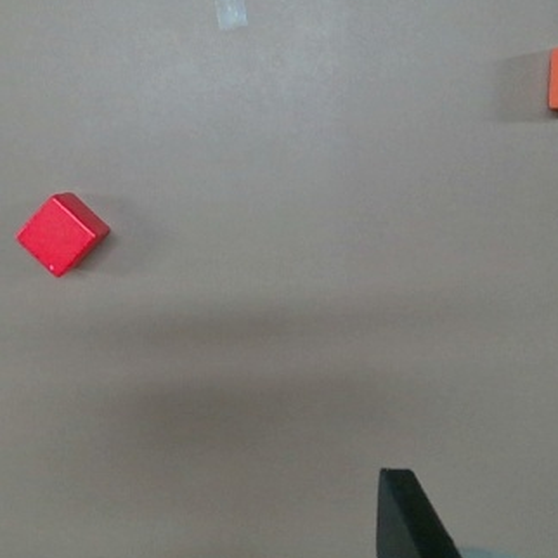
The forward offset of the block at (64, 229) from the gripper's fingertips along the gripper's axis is 14.4 inches.
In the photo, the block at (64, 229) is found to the left of the gripper.
